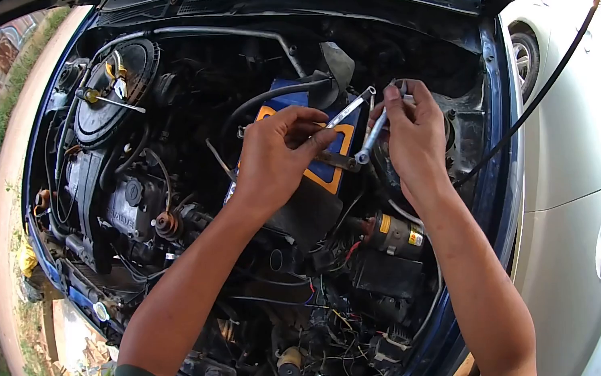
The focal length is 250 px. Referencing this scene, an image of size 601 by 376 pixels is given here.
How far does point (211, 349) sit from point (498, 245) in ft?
1.834

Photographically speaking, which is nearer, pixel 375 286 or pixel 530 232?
pixel 375 286

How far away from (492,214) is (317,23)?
1.555 feet

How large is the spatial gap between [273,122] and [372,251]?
25.2cm

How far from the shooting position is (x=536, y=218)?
0.671 m

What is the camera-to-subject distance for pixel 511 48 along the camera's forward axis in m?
0.344

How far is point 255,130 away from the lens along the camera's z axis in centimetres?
25.5

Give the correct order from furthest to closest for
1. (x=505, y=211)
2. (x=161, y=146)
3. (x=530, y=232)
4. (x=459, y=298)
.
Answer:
(x=530, y=232)
(x=161, y=146)
(x=505, y=211)
(x=459, y=298)

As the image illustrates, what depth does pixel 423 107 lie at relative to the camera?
0.799 ft

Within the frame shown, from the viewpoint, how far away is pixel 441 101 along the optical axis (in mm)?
384

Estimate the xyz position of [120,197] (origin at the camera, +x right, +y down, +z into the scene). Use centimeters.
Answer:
(-41.6, 2.2, 45.8)

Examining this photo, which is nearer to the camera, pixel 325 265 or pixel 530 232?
pixel 325 265

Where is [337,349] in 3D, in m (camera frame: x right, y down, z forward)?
(0.085, 0.403, 0.515)

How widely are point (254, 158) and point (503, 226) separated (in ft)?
1.257

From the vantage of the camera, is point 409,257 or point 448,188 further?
point 409,257

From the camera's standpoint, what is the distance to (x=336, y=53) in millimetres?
347

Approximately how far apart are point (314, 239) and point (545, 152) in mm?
1102

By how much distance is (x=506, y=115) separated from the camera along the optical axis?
1.028ft

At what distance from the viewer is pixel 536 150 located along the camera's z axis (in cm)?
72.6

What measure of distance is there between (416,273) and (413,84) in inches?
11.61

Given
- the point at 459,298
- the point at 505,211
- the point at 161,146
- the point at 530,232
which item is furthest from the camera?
the point at 530,232

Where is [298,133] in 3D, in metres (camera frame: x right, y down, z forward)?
(-0.003, -0.068, 0.304)

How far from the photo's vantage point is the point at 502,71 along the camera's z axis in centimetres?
32.8
